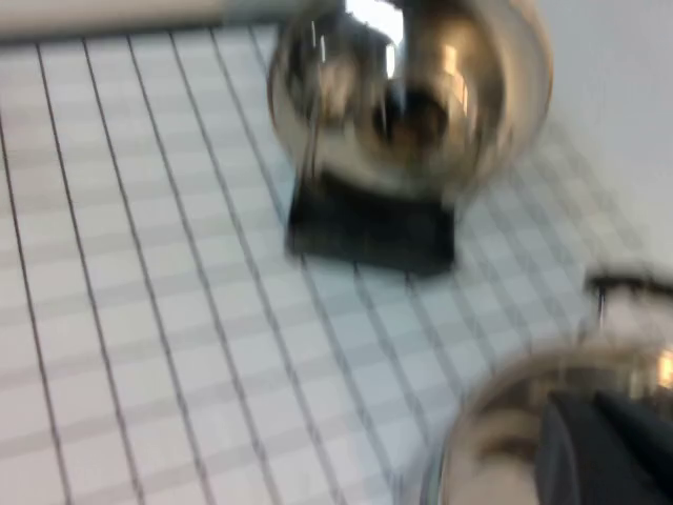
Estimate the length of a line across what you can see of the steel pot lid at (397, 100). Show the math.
Real size: about 21.0 cm
Edges: (269, 100), (548, 100)
Apparent size = 548 - 269 = 279 px
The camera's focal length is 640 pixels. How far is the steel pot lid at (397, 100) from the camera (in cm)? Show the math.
Depth = focal length * real size / apparent size = 640 * 21.0 / 279 = 48.2 cm
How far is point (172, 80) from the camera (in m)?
0.614
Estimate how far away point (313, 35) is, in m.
0.454
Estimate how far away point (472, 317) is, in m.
0.543
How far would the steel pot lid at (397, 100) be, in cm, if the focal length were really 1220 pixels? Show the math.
Depth = focal length * real size / apparent size = 1220 * 21.0 / 279 = 91.8 cm
